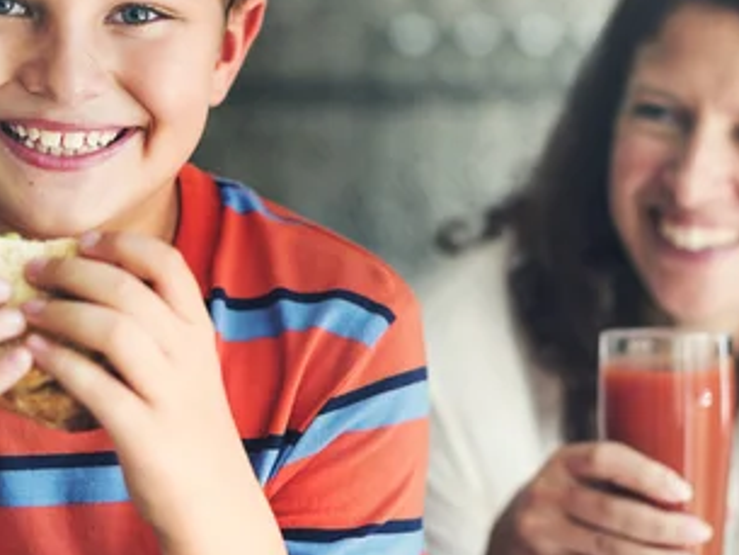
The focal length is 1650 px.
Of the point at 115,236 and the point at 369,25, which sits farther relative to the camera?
the point at 369,25

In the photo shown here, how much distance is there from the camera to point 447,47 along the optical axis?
7.58ft

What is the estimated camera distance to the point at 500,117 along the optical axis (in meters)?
2.32

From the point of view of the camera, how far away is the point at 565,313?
47.6 inches

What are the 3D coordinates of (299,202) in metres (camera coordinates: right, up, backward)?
(-0.10, 0.11, -2.32)

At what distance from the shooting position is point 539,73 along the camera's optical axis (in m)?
2.30

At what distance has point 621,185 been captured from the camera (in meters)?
1.18

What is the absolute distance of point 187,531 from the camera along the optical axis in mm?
672

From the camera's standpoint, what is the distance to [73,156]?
0.72 metres

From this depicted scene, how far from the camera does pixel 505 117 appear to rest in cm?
232

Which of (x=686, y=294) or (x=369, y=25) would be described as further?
(x=369, y=25)

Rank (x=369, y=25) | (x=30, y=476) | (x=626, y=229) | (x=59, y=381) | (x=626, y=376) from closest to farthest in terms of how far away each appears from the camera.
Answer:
(x=59, y=381) → (x=30, y=476) → (x=626, y=376) → (x=626, y=229) → (x=369, y=25)

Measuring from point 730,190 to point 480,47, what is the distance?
120 centimetres

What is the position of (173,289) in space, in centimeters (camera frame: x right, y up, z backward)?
(-8, 0, -66)

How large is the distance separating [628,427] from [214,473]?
41cm

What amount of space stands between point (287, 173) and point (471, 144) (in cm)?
26

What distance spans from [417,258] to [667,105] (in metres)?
1.16

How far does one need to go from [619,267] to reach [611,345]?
209 millimetres

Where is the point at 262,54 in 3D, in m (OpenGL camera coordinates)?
(-0.15, 0.31, -2.29)

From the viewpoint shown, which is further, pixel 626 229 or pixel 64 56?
pixel 626 229

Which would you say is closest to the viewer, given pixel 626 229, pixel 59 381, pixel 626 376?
pixel 59 381

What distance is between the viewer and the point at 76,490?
781mm

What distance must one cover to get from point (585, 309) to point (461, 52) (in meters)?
1.16
